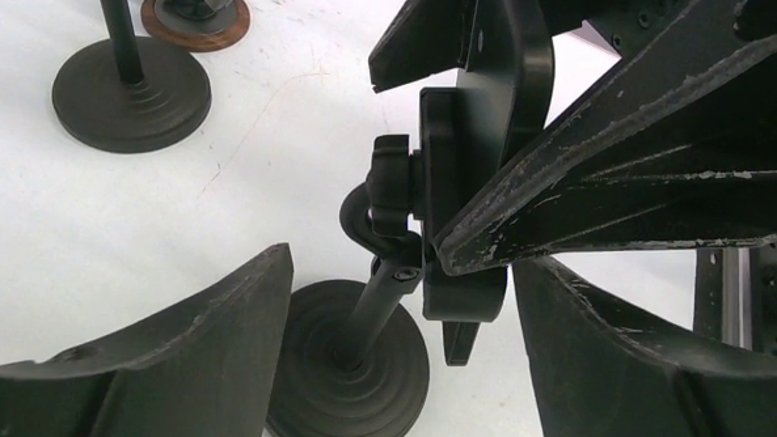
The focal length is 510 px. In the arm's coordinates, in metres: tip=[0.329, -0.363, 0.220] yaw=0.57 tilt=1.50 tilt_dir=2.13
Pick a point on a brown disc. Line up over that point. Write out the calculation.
Brown disc: at (210, 41)
Where the gripper would land: (332, 396)
Gap right in the picture ≈ -0.132 m
Gap up in the picture ≈ 0.289 m
Picture right, in the arm's axes = (cos(yaw), sin(yaw)) = (cos(0.57), sin(0.57)) = (0.842, 0.540)
Picture up, in the arm's axes = (-sin(yaw), cos(yaw)) = (-0.540, 0.842)
Move = gap right × picture right + gap up × picture up = -0.132 × (0.842, 0.540) + 0.289 × (-0.540, 0.842) = (-0.267, 0.172) m
Target = tip + move = (0.329, -0.363) + (-0.267, 0.172) = (0.062, -0.191) m
Length of the move = √((-0.267)² + 0.172²) = 0.318 m
Lined up before the move (within 0.02 m)? 0.318 ≥ 0.02, so no
